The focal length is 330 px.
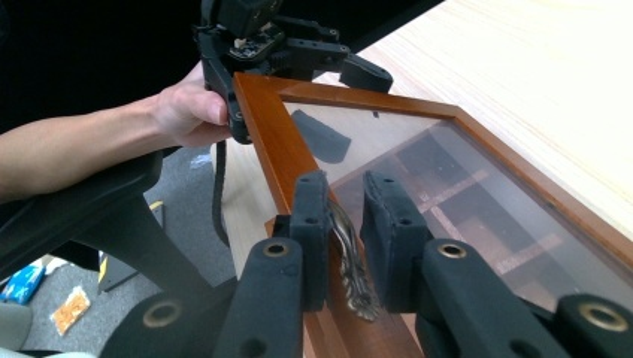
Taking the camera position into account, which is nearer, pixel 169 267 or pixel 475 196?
pixel 475 196

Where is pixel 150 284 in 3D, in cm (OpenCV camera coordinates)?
(-76.8, 49.0, 149.5)

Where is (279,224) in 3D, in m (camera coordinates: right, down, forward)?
(-0.010, 0.012, 0.088)

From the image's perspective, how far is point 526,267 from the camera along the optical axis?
0.17 m

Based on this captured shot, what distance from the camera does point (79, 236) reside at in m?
0.39

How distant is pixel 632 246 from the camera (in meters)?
0.20

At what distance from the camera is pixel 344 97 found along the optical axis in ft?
0.75

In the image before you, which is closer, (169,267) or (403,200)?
(403,200)

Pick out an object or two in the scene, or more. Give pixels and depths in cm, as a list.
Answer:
- small ornate metal clasp (351, 269): 9.5 cm

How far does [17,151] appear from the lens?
0.34 metres

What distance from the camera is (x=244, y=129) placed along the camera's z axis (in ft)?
0.67

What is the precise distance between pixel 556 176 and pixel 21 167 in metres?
0.53

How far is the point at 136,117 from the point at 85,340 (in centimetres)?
162.2

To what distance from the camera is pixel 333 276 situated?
0.10 metres

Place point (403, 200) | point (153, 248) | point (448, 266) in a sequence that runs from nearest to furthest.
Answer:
point (448, 266) → point (403, 200) → point (153, 248)

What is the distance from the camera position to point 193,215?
1.70 metres

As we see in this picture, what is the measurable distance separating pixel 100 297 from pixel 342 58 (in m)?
1.82

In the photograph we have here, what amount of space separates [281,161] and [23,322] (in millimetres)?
2230
